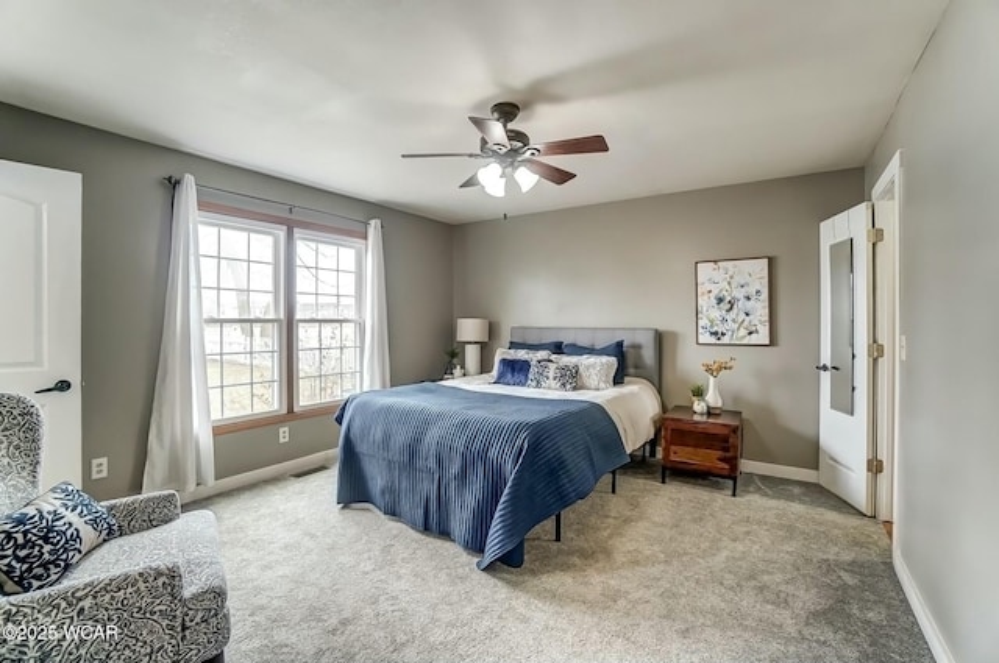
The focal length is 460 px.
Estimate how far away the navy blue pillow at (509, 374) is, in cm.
431.6
